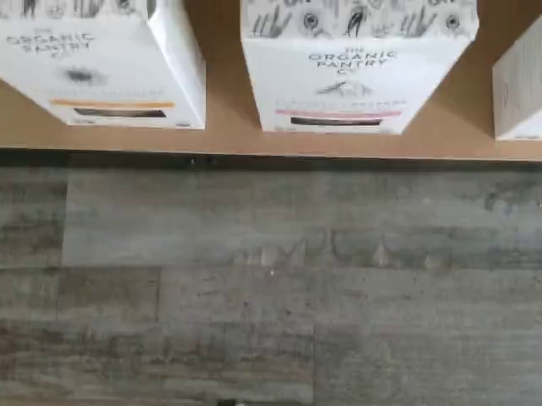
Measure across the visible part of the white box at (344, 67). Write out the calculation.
Physical size ~ 11.8 cm
Endpoints: (248, 67), (451, 67)
Apparent size = 451 - 248 = 203 px
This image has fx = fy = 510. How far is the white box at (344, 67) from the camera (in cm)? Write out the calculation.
Distance = focal length * physical size / apparent size = 510 * 11.8 / 203 = 29.6 cm
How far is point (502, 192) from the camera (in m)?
0.499
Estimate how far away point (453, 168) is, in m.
0.503
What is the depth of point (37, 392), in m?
0.487
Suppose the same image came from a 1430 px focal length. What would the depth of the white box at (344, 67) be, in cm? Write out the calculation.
Distance = focal length * physical size / apparent size = 1430 * 11.8 / 203 = 83.1 cm
